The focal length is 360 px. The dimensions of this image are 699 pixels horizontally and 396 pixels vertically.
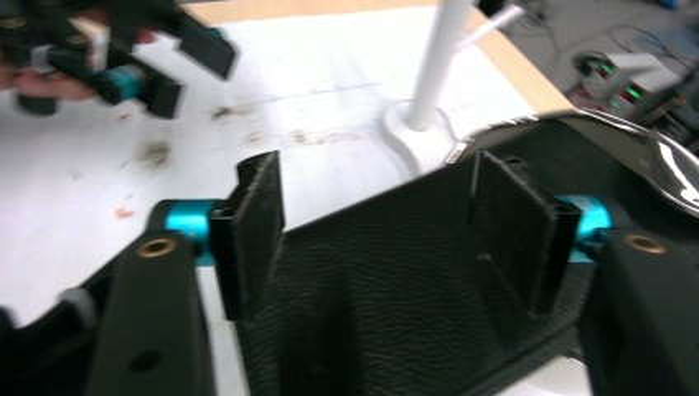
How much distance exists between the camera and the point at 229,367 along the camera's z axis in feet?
0.639

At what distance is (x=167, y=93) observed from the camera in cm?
17.9

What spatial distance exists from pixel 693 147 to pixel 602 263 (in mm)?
1491

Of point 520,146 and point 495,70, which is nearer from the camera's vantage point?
point 520,146

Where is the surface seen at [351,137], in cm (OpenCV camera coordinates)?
(0.2, -5.0, 30.3)

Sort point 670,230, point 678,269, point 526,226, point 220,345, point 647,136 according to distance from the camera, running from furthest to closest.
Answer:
1. point 220,345
2. point 647,136
3. point 670,230
4. point 526,226
5. point 678,269

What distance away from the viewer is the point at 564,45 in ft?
5.590

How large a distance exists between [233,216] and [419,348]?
0.089 meters

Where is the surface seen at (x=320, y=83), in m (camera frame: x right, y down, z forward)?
(-0.027, -0.108, 0.341)

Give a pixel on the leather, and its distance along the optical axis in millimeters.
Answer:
[388,314], 137 millimeters

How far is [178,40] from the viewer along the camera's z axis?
0.755ft

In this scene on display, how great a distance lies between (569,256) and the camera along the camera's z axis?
0.248 ft

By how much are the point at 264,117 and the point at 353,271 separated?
0.664ft

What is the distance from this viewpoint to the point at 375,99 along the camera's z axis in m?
0.334

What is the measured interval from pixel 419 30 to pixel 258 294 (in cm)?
40.3

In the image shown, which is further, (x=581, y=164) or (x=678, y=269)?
(x=581, y=164)

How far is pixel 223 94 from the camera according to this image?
0.320 m

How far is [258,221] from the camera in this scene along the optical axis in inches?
3.41
